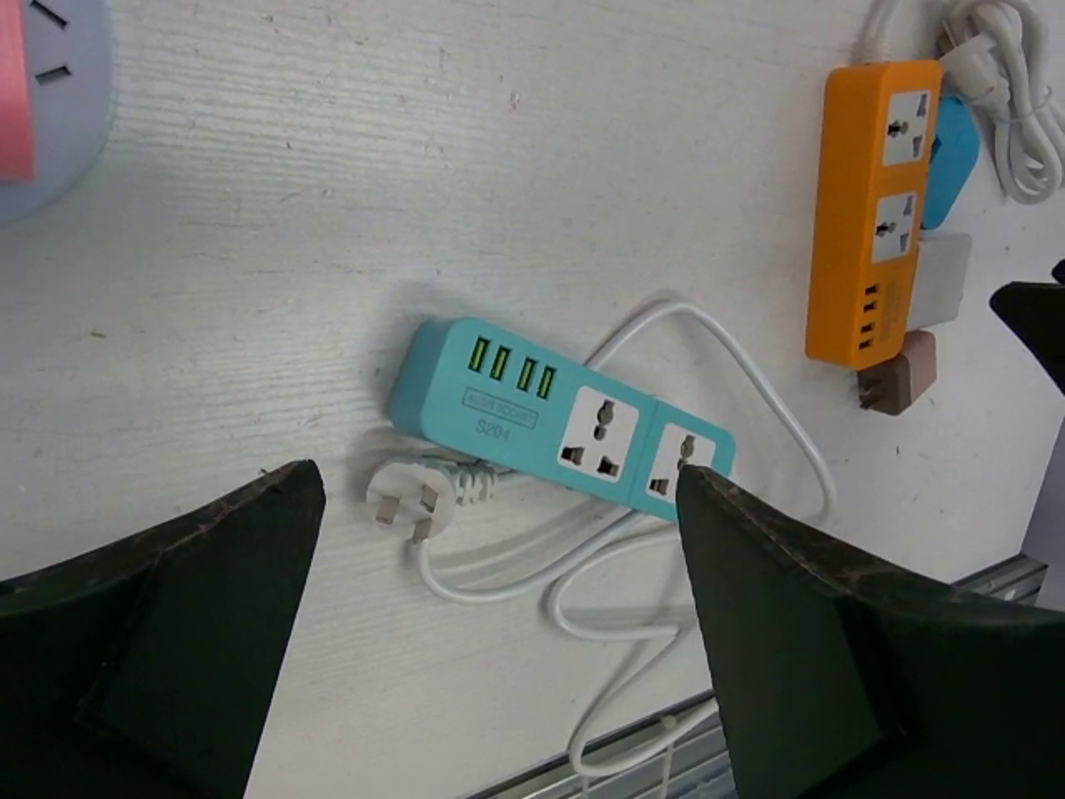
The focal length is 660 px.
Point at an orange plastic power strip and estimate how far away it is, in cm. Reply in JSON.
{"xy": [882, 107], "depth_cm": 31.4}
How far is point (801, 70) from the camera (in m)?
0.323
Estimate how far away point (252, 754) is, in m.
0.115
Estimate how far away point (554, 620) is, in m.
0.343
